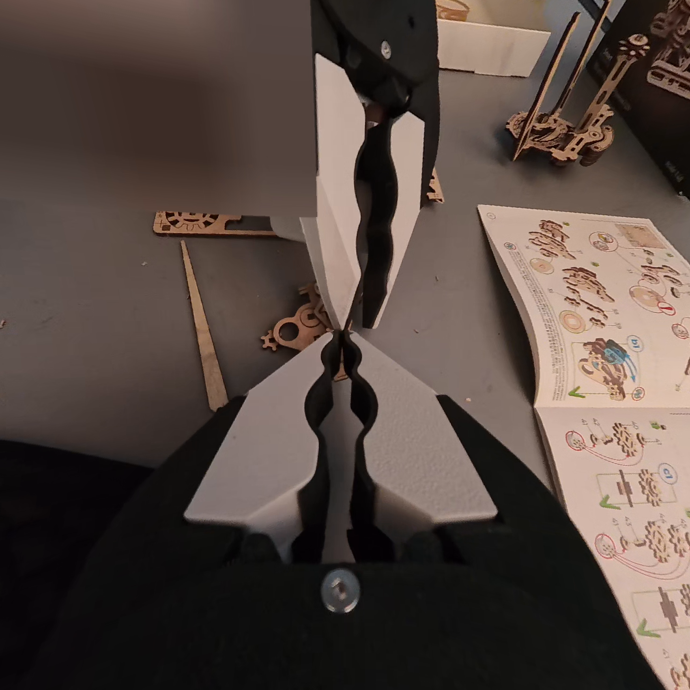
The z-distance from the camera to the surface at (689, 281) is 21.6 cm.
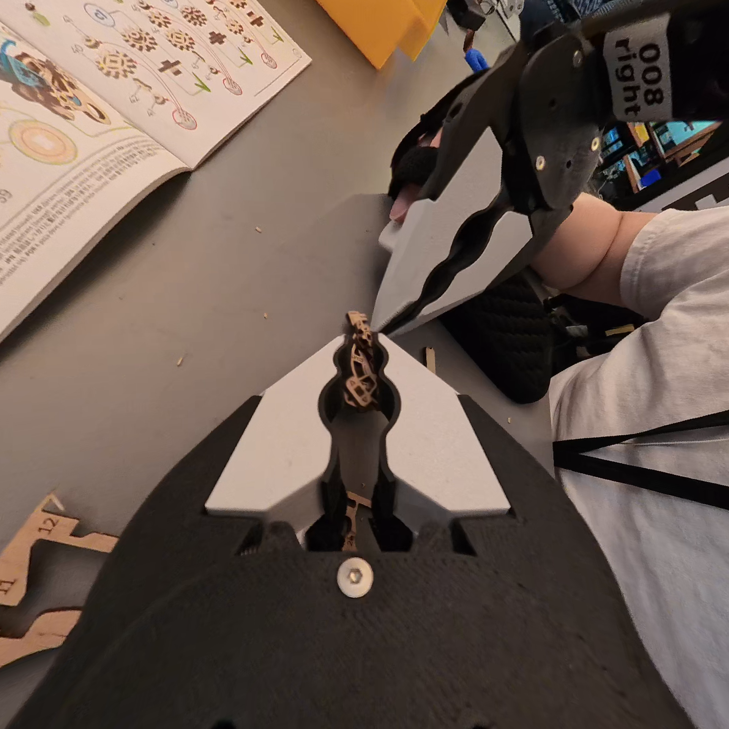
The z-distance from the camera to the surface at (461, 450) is 7.7 cm.
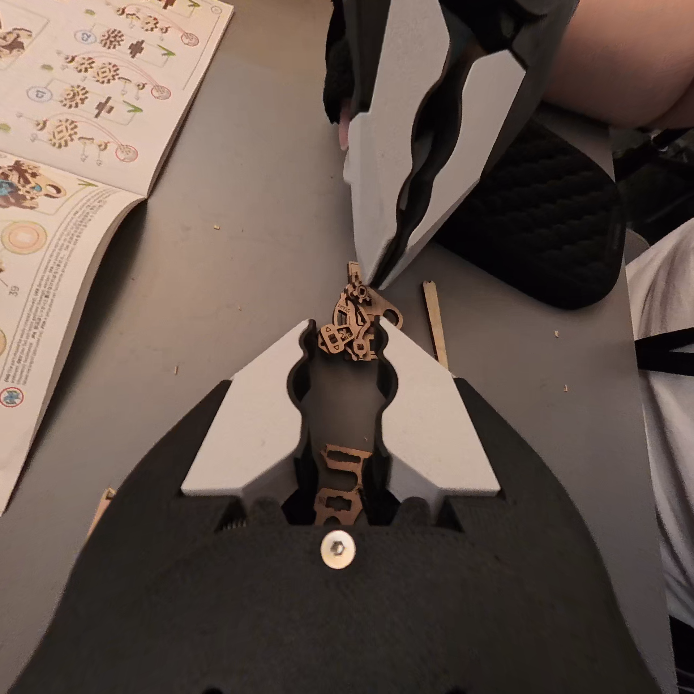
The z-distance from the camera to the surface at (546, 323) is 19.9 cm.
